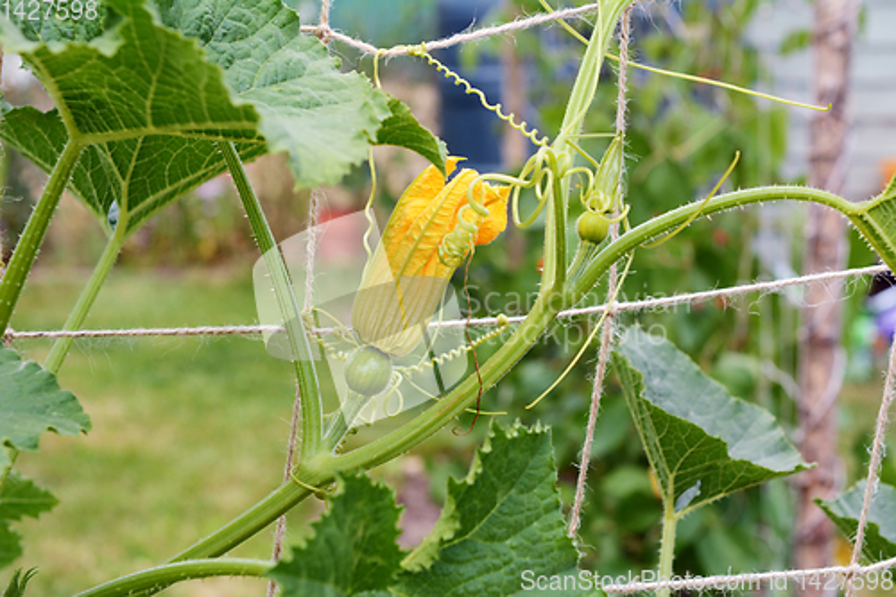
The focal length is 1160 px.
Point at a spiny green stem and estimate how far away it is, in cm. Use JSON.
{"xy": [488, 370], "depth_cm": 59.0}
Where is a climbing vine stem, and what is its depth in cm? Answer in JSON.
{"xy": [284, 307], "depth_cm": 60.9}
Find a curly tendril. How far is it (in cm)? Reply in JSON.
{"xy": [481, 95], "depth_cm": 64.3}
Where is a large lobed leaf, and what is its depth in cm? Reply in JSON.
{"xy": [461, 544], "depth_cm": 57.4}
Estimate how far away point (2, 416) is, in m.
0.523
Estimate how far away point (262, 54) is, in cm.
57.0
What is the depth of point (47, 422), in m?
0.524
